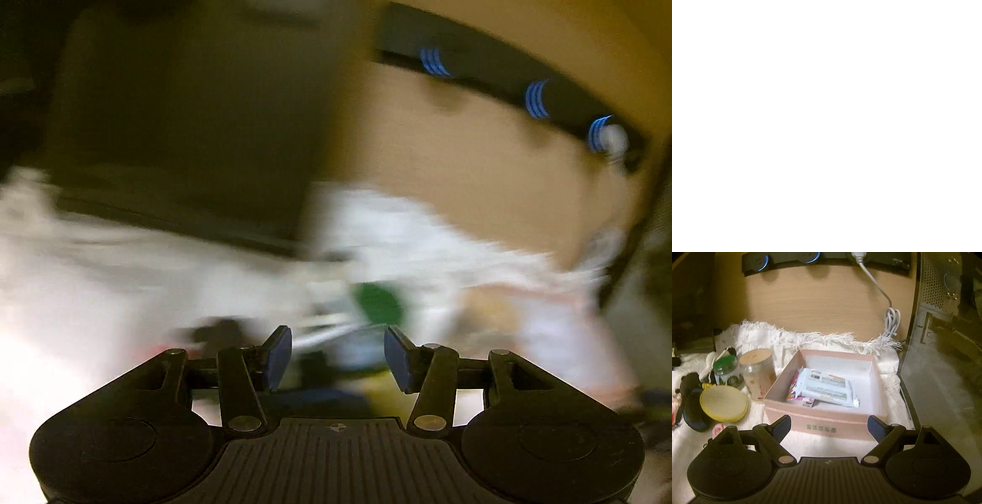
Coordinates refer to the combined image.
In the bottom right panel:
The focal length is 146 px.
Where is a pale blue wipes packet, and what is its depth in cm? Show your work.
Pixel: (827, 385)
Edge pixels: (796, 381), (854, 392)
Size in pixels = √((854 − 796)² + (392 − 381)²) = 59 px
Physical size ≈ 13.0 cm
Distance = focal length × physical size / size in pixels = 146 × 13.0 / 59 = 32.2 cm
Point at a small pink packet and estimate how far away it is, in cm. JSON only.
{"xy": [793, 392], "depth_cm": 28.9}
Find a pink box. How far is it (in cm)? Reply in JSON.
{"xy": [827, 424], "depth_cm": 22.3}
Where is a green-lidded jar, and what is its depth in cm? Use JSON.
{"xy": [726, 372], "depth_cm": 27.8}
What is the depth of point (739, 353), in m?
0.378
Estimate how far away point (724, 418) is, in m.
0.219
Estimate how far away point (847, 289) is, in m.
0.325
